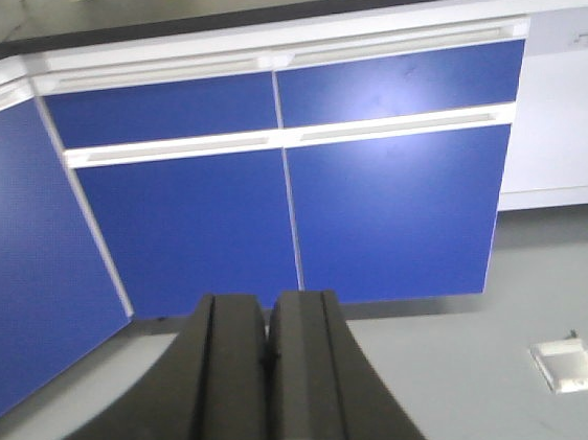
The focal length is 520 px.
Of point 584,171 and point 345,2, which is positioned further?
point 584,171

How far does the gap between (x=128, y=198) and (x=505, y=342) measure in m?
0.832

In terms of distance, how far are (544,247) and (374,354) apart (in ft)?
1.751

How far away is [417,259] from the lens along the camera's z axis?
3.490 feet

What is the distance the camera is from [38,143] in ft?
2.756

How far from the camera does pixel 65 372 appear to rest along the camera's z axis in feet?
3.658

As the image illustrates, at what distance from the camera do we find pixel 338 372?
0.289 feet

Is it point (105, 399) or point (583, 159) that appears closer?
point (105, 399)

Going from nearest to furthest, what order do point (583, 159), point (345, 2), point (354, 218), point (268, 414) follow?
point (268, 414) → point (345, 2) → point (354, 218) → point (583, 159)

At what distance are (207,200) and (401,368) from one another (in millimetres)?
540

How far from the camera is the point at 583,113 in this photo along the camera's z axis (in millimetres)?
1210

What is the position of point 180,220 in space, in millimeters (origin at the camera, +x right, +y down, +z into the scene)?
(-218, 1, 977)

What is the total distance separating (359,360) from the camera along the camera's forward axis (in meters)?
0.092

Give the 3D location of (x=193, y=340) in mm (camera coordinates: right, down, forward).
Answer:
(-18, 22, 94)

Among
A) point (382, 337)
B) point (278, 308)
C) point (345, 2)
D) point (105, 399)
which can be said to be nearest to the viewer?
point (278, 308)

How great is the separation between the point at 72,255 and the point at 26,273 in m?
0.090

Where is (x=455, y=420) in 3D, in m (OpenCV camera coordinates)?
(0.304, 0.379, 1.009)

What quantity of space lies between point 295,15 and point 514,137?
749mm

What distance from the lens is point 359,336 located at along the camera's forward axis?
3.909ft

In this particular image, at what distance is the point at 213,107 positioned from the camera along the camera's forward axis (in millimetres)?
834

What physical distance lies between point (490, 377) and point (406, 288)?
0.761ft

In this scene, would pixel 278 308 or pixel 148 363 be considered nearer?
pixel 278 308

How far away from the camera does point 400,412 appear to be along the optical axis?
0.079 meters
